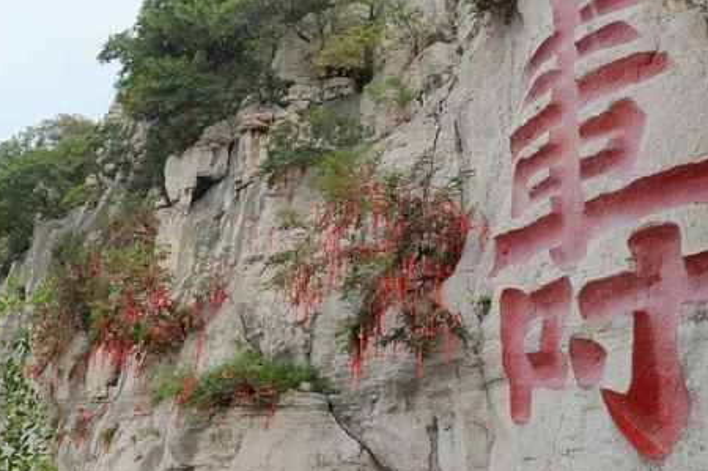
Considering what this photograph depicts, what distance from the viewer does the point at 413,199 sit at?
24.9ft

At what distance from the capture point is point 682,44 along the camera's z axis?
540 cm

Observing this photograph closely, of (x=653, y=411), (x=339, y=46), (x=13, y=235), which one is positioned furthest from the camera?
(x=13, y=235)

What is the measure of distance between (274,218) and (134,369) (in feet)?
9.51

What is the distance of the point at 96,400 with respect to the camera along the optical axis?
38.4 ft

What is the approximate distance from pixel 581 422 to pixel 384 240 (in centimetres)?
284

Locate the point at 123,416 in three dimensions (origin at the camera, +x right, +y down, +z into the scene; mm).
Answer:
(-2940, 2308, 10500)

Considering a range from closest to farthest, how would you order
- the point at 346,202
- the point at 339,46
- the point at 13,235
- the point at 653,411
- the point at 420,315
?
the point at 653,411 → the point at 420,315 → the point at 346,202 → the point at 339,46 → the point at 13,235

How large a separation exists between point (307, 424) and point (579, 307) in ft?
11.4

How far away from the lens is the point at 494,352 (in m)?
6.48

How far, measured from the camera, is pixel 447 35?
33.6ft

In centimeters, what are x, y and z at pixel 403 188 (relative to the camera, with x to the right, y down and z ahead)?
(50, -47, 804)

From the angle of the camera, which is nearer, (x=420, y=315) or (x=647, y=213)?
(x=647, y=213)

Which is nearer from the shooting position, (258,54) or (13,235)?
(258,54)

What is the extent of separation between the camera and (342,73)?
11618 millimetres

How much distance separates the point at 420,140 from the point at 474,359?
9.27ft

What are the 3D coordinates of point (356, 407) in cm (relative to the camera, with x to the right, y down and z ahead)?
(3, 167, 793)

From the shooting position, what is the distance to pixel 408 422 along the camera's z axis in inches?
291

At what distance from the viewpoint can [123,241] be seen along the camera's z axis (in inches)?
511

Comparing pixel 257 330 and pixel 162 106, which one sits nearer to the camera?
pixel 257 330

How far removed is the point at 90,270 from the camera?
12725 mm

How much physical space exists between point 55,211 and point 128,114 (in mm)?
4391

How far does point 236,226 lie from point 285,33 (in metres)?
3.48
